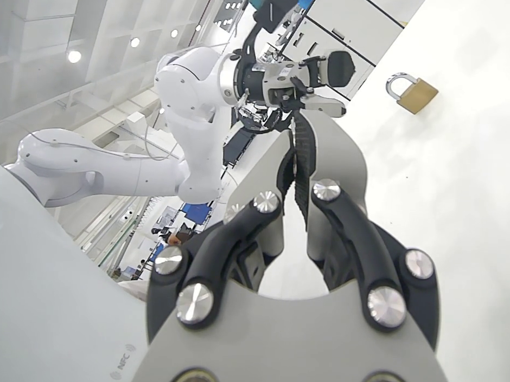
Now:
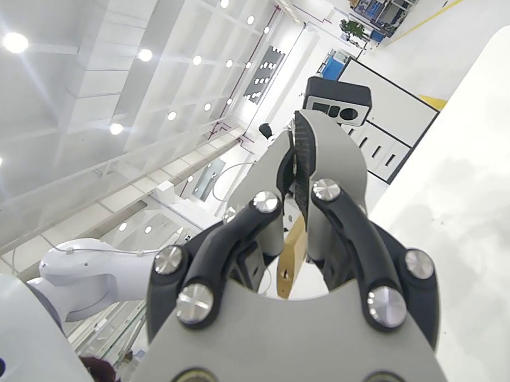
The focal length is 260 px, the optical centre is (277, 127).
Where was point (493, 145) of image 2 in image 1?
[465, 20]
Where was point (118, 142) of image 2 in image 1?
[78, 71]
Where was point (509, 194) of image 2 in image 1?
[475, 54]
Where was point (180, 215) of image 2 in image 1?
[155, 146]
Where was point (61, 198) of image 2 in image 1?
[26, 132]
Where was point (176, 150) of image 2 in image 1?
[144, 81]
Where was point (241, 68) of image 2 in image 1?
out of view
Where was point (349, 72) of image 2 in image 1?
out of view
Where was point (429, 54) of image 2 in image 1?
out of view
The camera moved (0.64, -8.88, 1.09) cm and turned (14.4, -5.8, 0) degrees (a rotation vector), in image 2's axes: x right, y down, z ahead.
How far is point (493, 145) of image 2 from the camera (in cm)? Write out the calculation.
Same point in image 1: (465, 20)
Lens distortion: too large to triangulate
Depth by eye ≈ 34.1 cm
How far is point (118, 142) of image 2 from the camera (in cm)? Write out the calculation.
Same point in image 1: (78, 71)
Lens distortion: too large to triangulate
Depth by eye ≈ 450.7 cm
